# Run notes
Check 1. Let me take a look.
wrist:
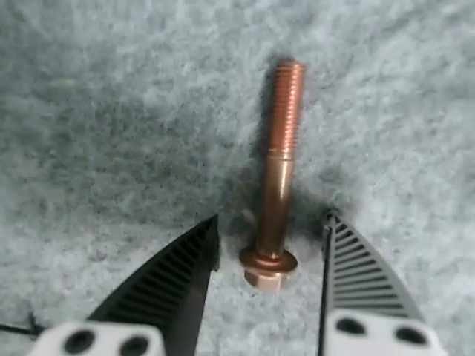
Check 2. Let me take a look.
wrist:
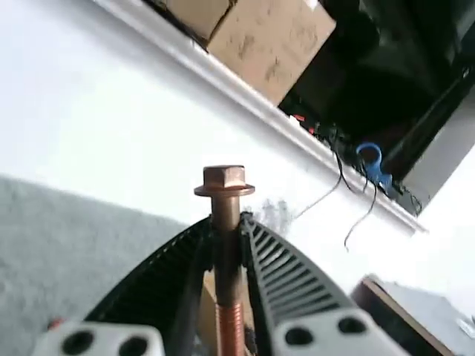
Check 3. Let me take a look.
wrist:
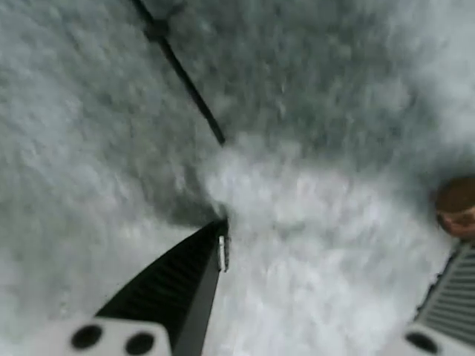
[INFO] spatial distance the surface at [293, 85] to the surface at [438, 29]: 0.044 m
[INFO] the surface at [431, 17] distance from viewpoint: 0.095 m
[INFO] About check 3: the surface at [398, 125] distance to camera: 0.109 m
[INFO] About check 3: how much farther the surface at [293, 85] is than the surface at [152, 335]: 0.031 m
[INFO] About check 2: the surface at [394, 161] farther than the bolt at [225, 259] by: 0.927 m
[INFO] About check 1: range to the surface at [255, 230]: 0.132 m
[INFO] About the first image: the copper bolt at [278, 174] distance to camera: 0.117 m
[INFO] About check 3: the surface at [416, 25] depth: 0.096 m
